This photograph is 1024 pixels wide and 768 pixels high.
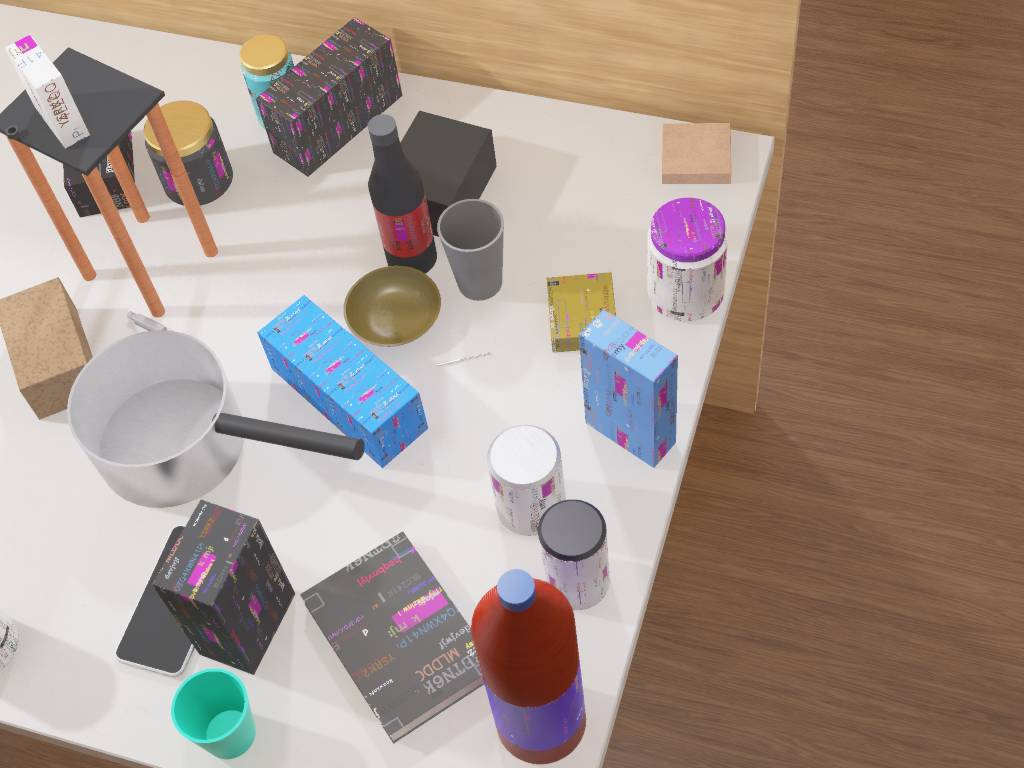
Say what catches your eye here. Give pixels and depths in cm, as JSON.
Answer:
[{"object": "cup", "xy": [214, 713], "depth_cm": 147.5}, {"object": "jar", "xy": [193, 151], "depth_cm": 176.0}]

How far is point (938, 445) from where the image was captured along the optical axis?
2330 mm

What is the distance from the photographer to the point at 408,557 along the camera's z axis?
1.53 metres

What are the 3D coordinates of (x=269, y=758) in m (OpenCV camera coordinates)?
(-0.236, 0.364, 1.456)

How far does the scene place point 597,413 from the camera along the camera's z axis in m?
1.59

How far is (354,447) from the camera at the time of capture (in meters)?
1.49

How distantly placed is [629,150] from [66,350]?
70.5cm

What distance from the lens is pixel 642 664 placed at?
217.8cm

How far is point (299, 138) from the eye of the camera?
70.56 inches

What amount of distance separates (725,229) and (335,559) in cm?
54.7

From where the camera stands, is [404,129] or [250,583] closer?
[250,583]

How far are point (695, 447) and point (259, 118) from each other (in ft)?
2.92

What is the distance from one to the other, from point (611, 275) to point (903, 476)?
2.707 ft

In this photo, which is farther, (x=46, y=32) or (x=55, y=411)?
(x=46, y=32)

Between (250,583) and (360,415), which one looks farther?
(360,415)

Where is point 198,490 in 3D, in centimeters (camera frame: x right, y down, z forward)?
(-33.6, 11.4, 160.6)

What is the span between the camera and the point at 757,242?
6.628ft

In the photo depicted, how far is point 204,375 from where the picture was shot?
66.01 inches
